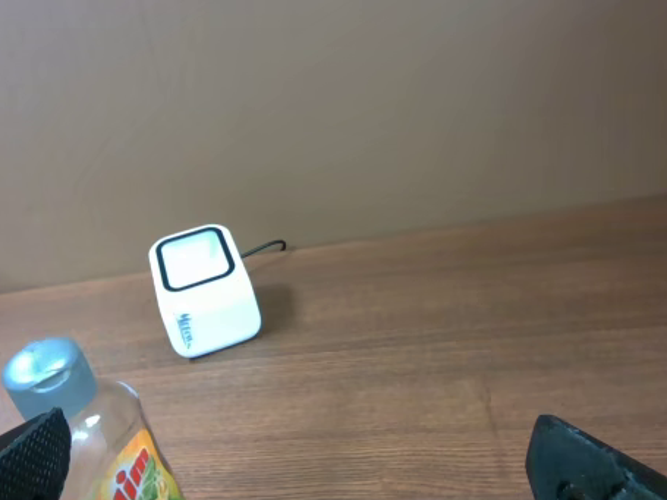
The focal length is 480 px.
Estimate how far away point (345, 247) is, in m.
0.625
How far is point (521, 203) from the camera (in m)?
0.594
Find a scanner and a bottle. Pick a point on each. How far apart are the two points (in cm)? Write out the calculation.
Scanner: at (205, 291), depth ≈ 45.2 cm
Bottle: at (106, 449), depth ≈ 20.4 cm
Offset across the image ≈ 5.4 cm
Depth offset = 45.2 - 20.4 = 24.8 cm
Total distance = sqrt(offset across the image^2 + depth offset^2) = sqrt(5.4^2 + 24.8^2) = 25.4 cm
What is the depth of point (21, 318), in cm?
62.6
